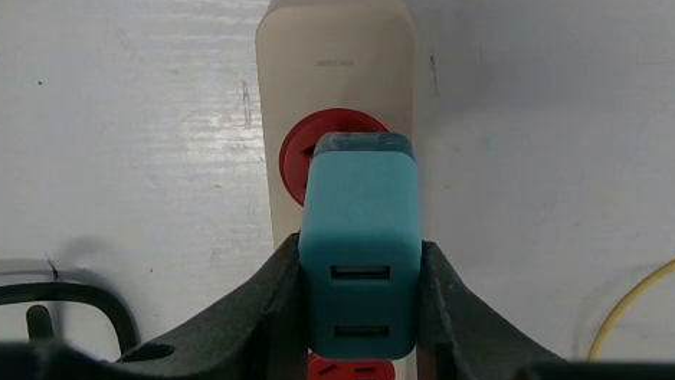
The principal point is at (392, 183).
Q1. What are the camera-frame x, y, z coordinates of the teal plug, in millimetres? The axes are x forward, y right, z down.
A1. [118, -7, 12]

Q2. Where would the beige power strip be in the camera's coordinate system (x forward, y right, z down)? Give x, y, z in millimetres.
A2. [157, -16, -38]

